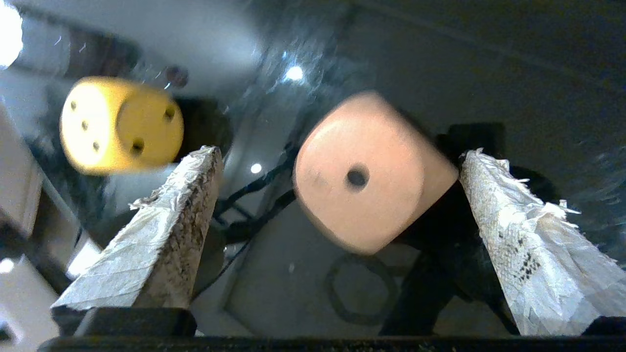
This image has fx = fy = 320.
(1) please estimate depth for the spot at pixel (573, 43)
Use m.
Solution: 0.123 m
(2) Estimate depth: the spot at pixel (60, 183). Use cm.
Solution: 28.7 cm
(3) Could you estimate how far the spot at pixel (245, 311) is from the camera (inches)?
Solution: 8.0 in
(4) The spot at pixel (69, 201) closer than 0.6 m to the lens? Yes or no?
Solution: yes
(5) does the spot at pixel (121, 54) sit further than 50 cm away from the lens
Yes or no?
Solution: no
